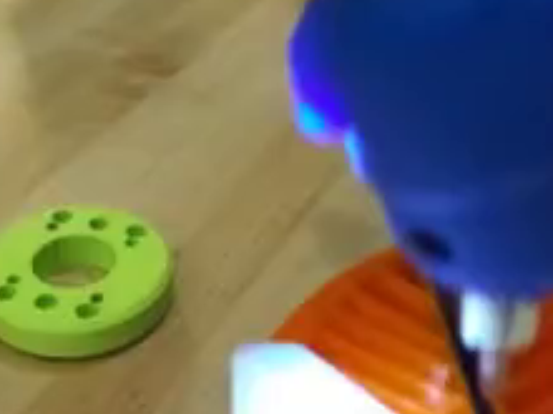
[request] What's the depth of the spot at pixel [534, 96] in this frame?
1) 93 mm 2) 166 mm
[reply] 1
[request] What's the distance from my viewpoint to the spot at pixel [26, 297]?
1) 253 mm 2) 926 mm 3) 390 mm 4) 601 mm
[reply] 3
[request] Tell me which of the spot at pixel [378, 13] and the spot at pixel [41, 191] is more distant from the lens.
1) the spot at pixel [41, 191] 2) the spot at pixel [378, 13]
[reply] 1
